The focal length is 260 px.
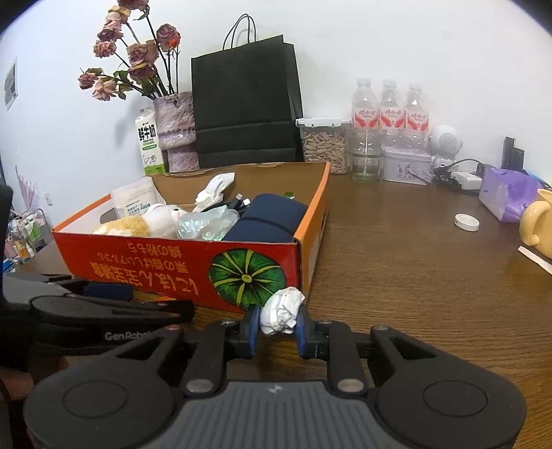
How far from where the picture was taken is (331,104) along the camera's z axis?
55.2cm

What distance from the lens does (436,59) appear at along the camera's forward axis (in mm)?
397

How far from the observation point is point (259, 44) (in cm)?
42.5

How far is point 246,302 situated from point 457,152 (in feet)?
1.907

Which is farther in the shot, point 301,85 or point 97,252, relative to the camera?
point 301,85

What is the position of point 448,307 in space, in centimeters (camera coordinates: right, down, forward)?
(14.8, 5.0, 18.1)

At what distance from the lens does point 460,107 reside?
17.35 inches

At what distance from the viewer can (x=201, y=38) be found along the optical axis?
1.714ft

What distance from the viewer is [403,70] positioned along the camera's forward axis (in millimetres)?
447

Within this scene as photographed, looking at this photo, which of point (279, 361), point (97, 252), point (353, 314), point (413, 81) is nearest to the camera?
point (279, 361)

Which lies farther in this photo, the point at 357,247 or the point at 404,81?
the point at 404,81

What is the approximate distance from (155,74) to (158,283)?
56.4 cm

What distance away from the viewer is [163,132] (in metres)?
0.583

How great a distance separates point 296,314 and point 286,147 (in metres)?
0.477

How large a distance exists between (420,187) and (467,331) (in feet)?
1.202

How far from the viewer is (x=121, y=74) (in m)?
0.495

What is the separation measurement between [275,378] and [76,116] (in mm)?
1294

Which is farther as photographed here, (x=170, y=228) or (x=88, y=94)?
(x=88, y=94)

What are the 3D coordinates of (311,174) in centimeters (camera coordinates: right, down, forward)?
(4.9, -10.6, 35.1)

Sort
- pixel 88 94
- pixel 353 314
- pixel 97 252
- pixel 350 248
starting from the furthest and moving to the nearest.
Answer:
pixel 88 94, pixel 350 248, pixel 97 252, pixel 353 314

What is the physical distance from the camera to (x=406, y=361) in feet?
0.207

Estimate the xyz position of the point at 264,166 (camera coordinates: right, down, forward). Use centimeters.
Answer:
(-1.9, -12.1, 36.4)

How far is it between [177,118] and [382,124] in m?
0.500
